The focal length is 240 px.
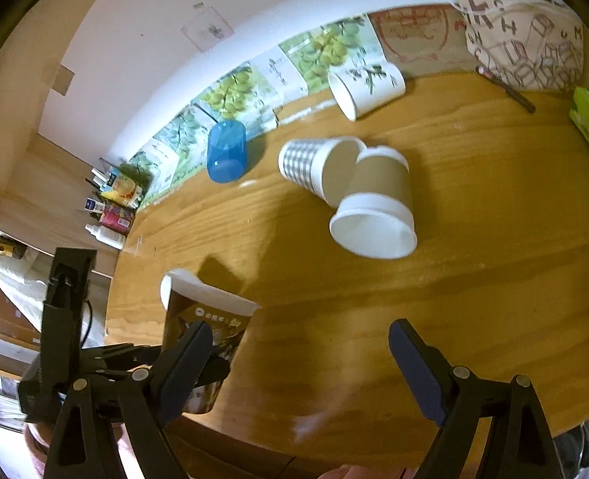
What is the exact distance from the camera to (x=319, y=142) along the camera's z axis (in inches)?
8.76

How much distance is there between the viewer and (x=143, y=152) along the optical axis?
52.8 cm

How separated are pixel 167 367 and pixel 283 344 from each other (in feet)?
0.579

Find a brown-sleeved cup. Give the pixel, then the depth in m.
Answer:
(377,209), 0.163 m

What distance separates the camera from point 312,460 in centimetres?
16.6

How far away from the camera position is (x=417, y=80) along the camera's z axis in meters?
0.273

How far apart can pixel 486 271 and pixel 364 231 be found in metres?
0.117

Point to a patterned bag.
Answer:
(527, 43)

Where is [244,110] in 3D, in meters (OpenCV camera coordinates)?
(-0.104, -0.268, 0.449)

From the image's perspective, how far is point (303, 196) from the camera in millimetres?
292

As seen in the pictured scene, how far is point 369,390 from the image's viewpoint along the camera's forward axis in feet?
0.572

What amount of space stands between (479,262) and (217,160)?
34.9 cm

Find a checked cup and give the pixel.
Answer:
(317,165)

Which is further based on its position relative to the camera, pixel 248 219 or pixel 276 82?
pixel 276 82

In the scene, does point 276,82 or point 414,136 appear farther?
point 276,82

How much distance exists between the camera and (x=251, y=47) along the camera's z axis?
31.6 cm

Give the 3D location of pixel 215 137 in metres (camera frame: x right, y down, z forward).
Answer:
(-0.128, -0.167, 0.359)

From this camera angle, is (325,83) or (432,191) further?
(325,83)

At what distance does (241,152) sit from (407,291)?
296 mm

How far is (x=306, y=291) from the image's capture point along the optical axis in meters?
0.244

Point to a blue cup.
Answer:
(226, 154)
